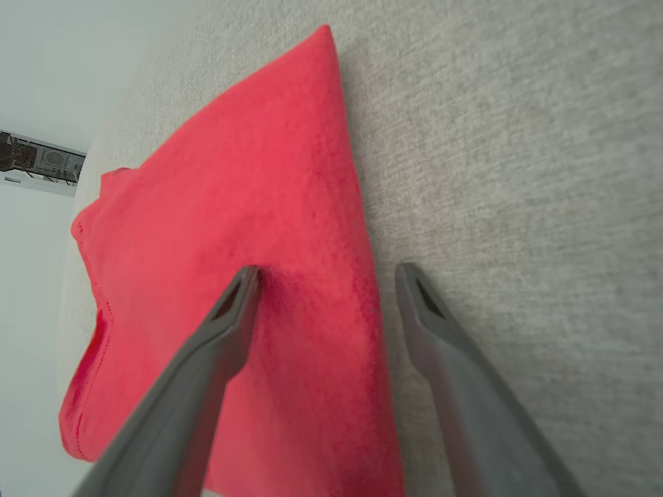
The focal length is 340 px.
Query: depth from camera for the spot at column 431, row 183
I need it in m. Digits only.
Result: 0.097
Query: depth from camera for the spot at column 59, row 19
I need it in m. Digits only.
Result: 0.631
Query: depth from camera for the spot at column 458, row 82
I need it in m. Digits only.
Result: 0.096
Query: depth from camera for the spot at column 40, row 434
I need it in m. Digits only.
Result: 0.779
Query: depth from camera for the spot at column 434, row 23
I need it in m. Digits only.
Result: 0.104
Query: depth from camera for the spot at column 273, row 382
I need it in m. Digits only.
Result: 0.112
